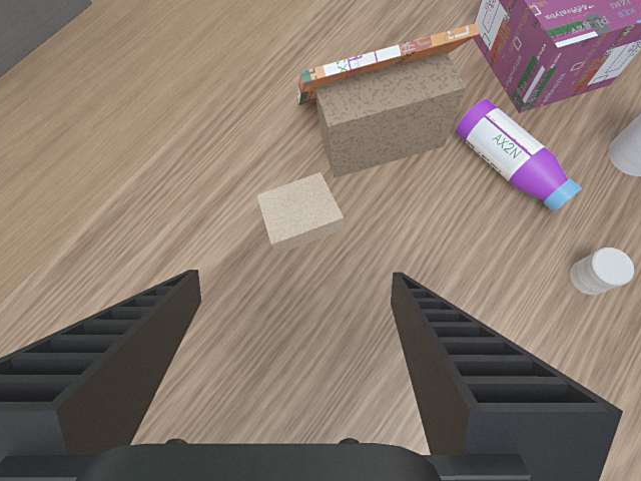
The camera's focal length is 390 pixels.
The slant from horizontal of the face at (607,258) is 0 degrees.
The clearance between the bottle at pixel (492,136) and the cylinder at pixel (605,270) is 4.7 centimetres.
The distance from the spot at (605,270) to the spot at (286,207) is 27.8 centimetres.
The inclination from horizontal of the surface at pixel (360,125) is 90 degrees.
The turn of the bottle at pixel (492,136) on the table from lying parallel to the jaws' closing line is 52 degrees.
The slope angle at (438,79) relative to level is 0 degrees.
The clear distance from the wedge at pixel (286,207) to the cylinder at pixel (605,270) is 20.9 centimetres.
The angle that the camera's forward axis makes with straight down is 21 degrees.
